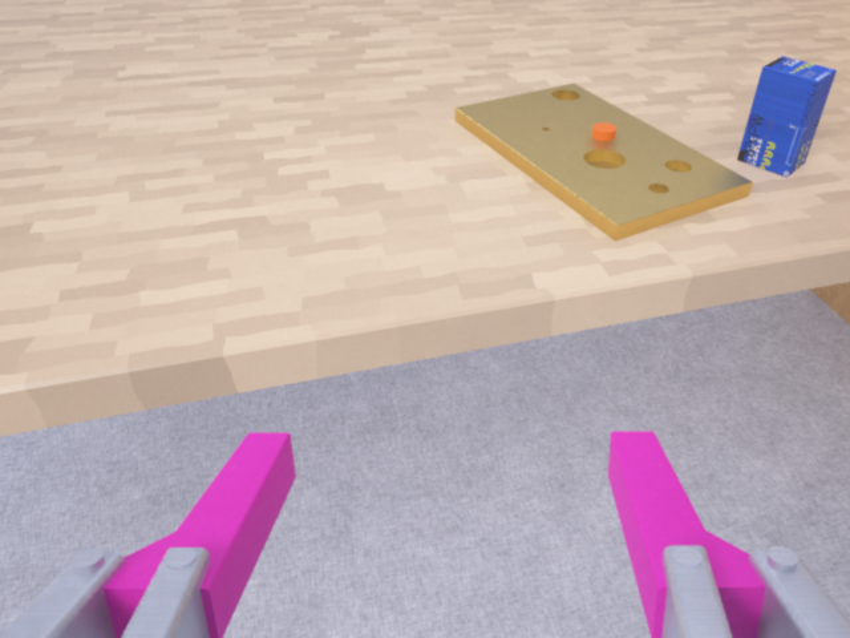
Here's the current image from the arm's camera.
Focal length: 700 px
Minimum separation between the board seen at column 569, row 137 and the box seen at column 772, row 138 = 1.3 inches
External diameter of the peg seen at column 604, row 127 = 0.7 inches
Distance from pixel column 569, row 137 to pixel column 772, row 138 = 5.7 inches
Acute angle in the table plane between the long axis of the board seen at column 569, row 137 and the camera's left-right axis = 63 degrees
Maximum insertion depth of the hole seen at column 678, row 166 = 0.3 inches
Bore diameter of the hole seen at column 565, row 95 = 0.9 inches
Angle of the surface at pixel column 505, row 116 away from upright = 90 degrees
